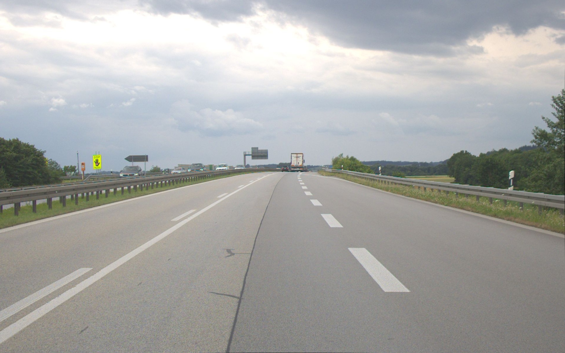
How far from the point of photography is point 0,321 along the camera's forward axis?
9.23 m

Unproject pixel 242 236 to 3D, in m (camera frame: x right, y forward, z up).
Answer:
(-0.76, 20.04, -1.24)

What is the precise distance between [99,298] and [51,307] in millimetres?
783

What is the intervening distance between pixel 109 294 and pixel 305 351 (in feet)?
12.9

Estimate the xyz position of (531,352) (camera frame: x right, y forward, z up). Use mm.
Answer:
(1991, 8012, -1419)

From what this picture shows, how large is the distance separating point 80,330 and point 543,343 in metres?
3.98

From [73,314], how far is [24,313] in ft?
1.68

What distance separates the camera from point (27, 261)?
1454 cm

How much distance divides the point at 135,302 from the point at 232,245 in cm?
707

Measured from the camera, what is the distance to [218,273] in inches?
530

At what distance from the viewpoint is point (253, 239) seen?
63.5 ft

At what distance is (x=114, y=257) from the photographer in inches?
595

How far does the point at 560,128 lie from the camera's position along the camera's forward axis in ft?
146

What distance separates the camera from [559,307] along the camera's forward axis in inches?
415

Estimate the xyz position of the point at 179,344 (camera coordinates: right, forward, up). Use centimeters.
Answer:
(-82, 818, -138)

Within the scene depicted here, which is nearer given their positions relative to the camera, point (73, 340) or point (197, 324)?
point (73, 340)

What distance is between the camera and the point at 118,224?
23062 millimetres

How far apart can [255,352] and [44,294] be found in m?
4.02

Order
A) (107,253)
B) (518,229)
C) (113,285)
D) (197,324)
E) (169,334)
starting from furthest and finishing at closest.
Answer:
(518,229)
(107,253)
(113,285)
(197,324)
(169,334)

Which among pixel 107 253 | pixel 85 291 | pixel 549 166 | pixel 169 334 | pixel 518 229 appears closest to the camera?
pixel 169 334

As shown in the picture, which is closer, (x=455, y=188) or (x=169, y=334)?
(x=169, y=334)

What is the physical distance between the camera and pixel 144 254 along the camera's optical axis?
1589 cm

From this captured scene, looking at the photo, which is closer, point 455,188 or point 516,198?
point 516,198
